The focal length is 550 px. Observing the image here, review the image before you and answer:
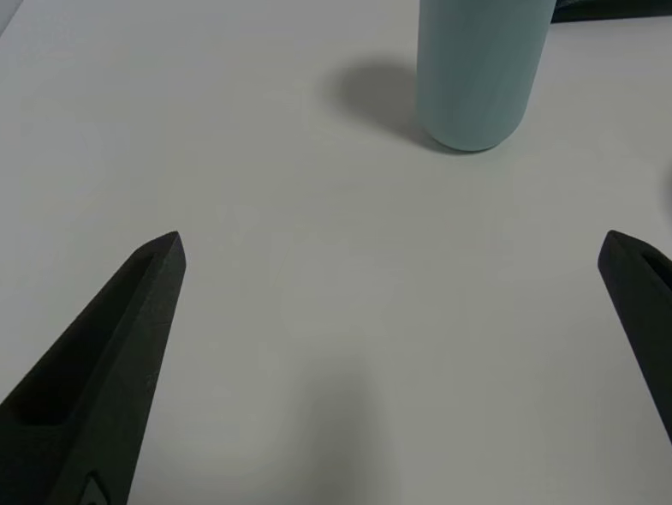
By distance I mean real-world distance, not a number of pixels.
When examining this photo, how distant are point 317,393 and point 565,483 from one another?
10.7 cm

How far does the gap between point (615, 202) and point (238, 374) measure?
0.221 meters

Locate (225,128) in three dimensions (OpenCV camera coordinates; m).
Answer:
(-0.072, -0.081, 0.363)

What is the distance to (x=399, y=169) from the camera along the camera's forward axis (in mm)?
329

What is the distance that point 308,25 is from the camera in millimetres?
436

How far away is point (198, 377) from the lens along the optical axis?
25.3 centimetres

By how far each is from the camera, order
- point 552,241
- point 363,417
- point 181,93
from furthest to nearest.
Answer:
point 181,93 > point 552,241 > point 363,417

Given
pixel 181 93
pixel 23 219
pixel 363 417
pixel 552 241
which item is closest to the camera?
pixel 363 417

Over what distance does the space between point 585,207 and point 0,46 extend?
452mm

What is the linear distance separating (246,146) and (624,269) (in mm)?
276

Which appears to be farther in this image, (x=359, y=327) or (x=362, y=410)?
(x=359, y=327)

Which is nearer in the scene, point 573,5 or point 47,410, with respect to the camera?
point 47,410

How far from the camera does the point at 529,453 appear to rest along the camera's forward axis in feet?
0.729

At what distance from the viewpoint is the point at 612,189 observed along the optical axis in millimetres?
308

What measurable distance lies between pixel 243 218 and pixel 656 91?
11.07 inches

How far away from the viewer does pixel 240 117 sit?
0.369 m

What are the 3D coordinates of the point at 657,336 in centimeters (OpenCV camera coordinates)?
(5.8, 1.5, 9.8)

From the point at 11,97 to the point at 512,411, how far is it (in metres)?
0.395

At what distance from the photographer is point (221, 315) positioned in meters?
0.273

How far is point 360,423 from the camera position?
23.5 cm

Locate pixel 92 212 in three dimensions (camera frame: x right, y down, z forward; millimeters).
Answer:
(-142, -23, 324)

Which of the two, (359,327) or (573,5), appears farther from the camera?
(573,5)

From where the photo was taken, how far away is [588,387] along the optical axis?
0.238 metres
